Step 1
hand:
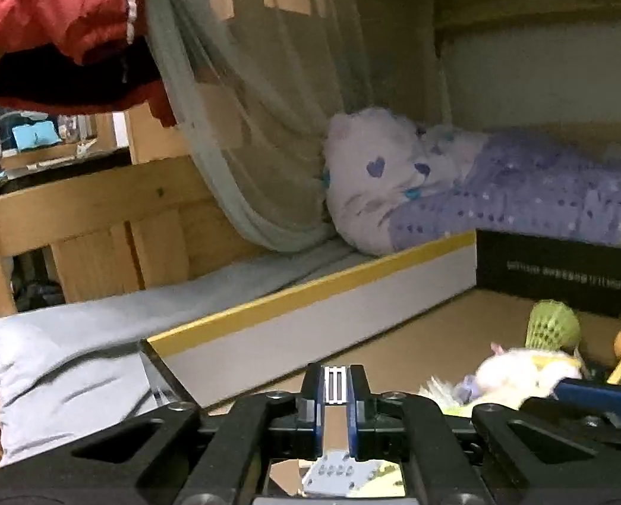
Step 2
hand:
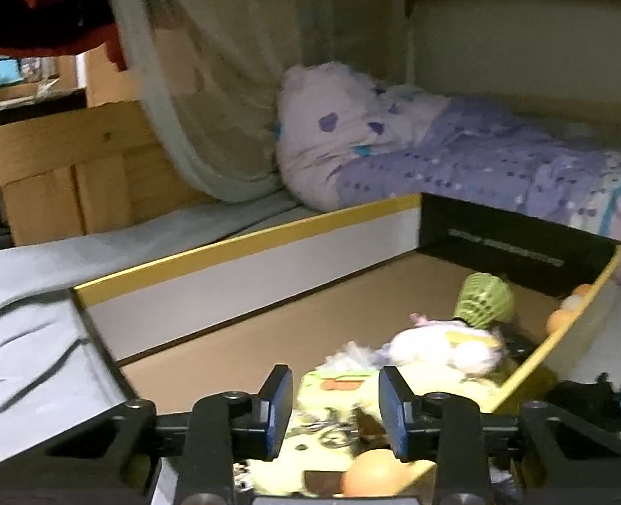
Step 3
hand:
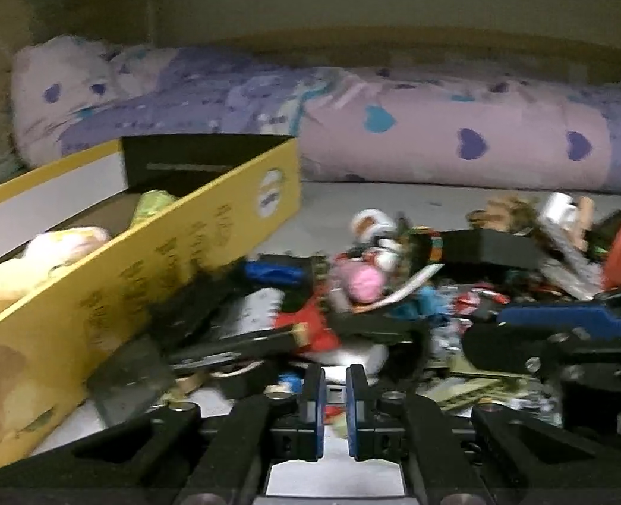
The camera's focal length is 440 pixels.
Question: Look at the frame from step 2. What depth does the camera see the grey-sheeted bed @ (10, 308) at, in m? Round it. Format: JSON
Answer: {"estimate_m": 0.44}

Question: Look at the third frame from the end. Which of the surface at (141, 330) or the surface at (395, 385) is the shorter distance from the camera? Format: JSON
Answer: {"estimate": "surface at (395, 385)"}

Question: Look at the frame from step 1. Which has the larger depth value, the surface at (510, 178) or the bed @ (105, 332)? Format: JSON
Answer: {"estimate": "surface at (510, 178)"}

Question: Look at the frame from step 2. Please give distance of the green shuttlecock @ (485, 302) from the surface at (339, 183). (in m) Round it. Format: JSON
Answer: {"estimate_m": 0.47}

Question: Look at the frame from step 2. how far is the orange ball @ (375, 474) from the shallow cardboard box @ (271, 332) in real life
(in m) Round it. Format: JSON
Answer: {"estimate_m": 0.31}

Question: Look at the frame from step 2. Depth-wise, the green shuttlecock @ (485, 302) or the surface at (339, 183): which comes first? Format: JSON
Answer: {"estimate": "green shuttlecock @ (485, 302)"}

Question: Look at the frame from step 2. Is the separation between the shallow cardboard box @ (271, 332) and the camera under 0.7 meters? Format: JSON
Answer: {"estimate": true}

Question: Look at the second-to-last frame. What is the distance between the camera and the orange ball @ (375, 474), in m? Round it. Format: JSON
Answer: {"estimate_m": 0.19}

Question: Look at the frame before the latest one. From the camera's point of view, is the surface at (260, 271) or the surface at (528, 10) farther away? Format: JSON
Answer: {"estimate": "surface at (528, 10)"}

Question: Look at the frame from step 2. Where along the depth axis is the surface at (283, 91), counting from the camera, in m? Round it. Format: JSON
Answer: {"estimate_m": 0.92}

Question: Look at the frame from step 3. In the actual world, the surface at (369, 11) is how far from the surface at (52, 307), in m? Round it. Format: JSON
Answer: {"estimate_m": 1.40}

